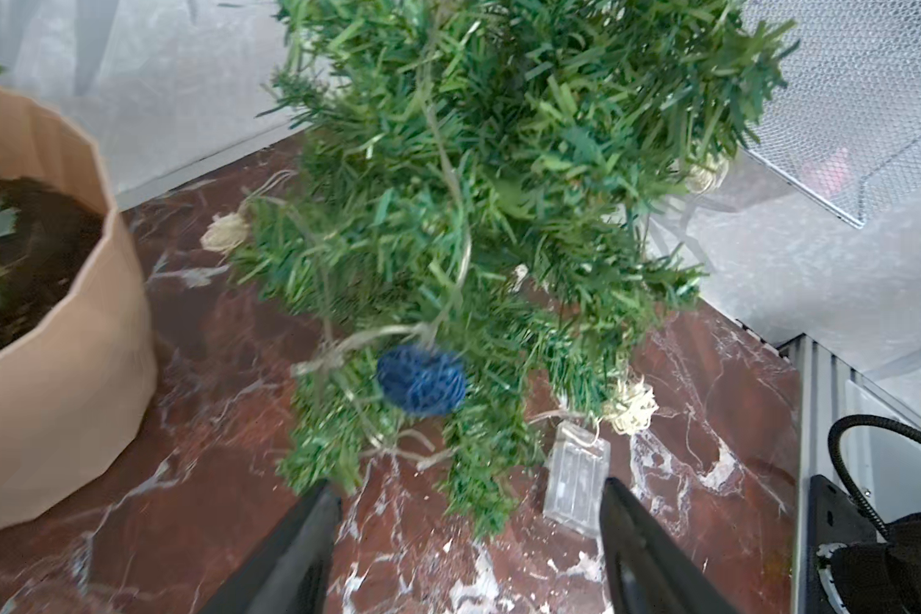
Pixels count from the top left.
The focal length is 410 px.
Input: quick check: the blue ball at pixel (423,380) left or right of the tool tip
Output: Left, that's it.
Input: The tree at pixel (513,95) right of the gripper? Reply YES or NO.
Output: YES
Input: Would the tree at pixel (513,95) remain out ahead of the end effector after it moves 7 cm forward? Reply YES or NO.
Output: YES
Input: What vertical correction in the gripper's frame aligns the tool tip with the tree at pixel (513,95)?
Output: Move 7 cm up.
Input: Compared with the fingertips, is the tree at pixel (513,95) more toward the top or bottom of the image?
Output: The tree at pixel (513,95) is nearer the top of the image than the fingertips.
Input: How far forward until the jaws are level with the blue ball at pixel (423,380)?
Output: Estimated 4 cm.
